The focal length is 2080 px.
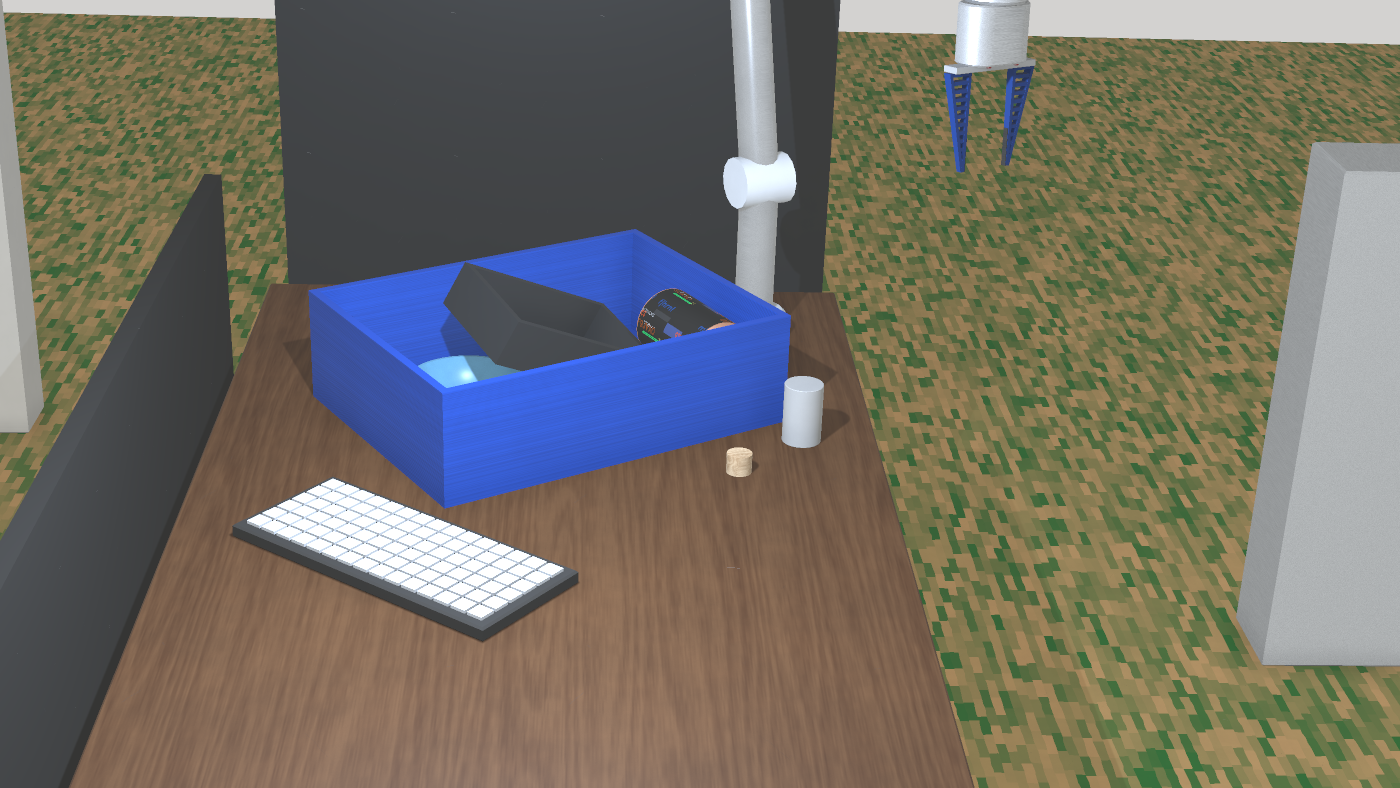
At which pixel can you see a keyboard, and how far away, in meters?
(407,557), 1.848 meters

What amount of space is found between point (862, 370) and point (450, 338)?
1.99m

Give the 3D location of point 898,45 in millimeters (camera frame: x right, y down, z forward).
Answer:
(626, -1099, 6545)

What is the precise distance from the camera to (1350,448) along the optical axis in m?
3.02

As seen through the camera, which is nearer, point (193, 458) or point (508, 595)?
point (508, 595)

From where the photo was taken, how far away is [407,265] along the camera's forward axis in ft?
8.90

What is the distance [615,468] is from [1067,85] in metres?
4.39

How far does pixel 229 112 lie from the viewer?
221.76 inches

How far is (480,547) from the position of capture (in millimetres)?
1871

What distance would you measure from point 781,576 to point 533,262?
1.884 ft

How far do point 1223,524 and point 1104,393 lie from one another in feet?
1.84

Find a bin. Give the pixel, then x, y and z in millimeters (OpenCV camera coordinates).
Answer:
(536, 304), at (-175, -96, 2218)

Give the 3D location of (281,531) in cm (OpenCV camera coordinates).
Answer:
(-38.0, 12.5, 188.4)

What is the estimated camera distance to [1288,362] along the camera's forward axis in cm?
306.4

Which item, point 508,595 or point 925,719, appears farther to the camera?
point 508,595

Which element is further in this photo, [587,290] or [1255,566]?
[1255,566]

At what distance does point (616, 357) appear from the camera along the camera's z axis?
2.02m

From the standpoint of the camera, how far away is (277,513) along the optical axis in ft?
6.29

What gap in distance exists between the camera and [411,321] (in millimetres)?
2224
